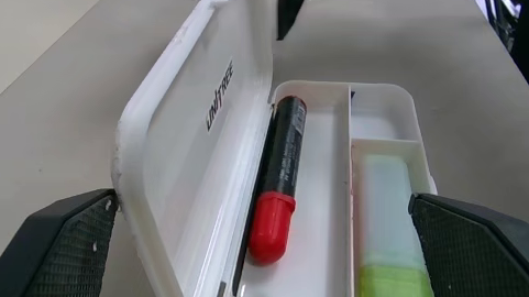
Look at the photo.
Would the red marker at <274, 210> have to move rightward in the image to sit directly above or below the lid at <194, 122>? no
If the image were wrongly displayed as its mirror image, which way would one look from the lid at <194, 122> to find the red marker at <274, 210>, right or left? left
